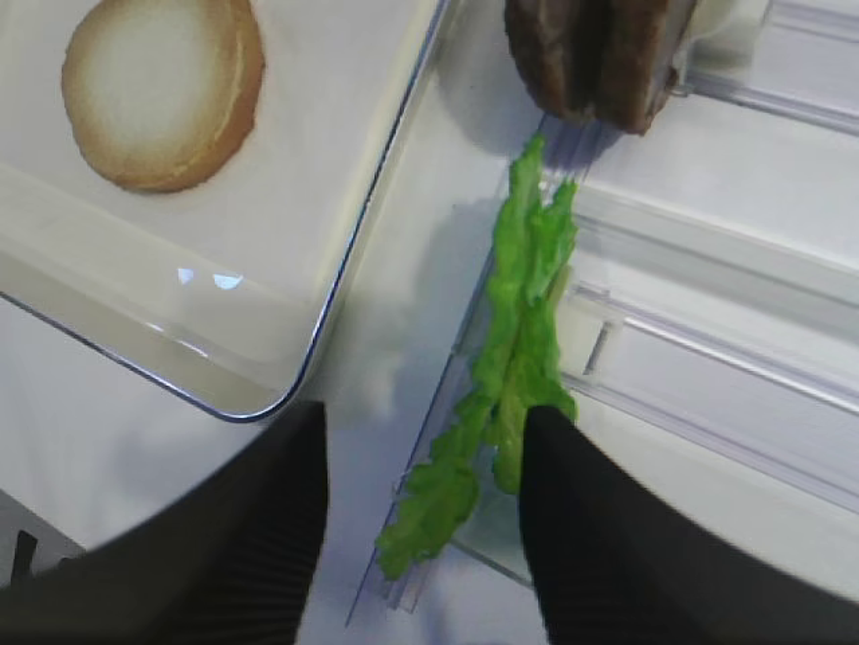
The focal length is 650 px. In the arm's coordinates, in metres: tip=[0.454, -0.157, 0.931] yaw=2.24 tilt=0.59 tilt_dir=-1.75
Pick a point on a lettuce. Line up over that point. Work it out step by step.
Lettuce: pixel (517, 352)
Spot straight below the gripper: (565, 392)
Offset right in the picture: about 0.009 m (measured in the arm's xy plane; from this camera angle, the point appears left of the landing spot)
Offset up in the picture: about 0.016 m
Picture right, in the arm's axes = (cos(yaw), sin(yaw)) = (cos(2.24), sin(2.24)) = (-0.620, 0.784)
Picture up, in the arm's axes = (-sin(yaw), cos(yaw)) = (-0.784, -0.620)
Move = offset right * picture right + offset up * picture up = 0.009 * (-0.620, 0.784) + 0.016 * (-0.784, -0.620) = (-0.018, -0.003) m
New position = tip + move = (0.454, -0.157) + (-0.018, -0.003) = (0.436, -0.160) m
Length of the move = sqrt((-0.018)^2 + (-0.003)^2) = 0.018 m
Already lined up (within 0.02 m)? 0.018 < 0.02, so yes
